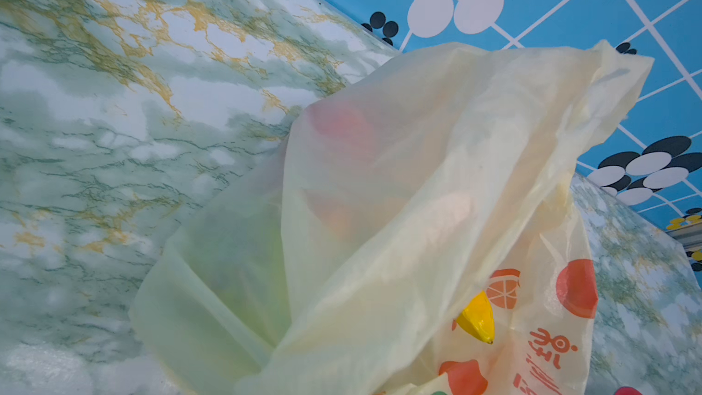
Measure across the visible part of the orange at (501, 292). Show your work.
Physical span ≈ 3.2 cm
Opposite edges: (499, 307), (506, 269)
Apparent span = √((506 - 499)² + (307 - 269)²) = 39 px
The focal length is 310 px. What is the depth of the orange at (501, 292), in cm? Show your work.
Depth = focal length × physical span / apparent span = 310 × 3.2 / 39 = 25.4 cm
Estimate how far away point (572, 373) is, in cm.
22.8
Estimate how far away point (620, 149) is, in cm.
52.4
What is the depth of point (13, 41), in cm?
19.7
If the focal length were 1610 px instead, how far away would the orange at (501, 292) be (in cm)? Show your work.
Depth = focal length × physical span / apparent span = 1610 × 3.2 / 39 = 132.1 cm
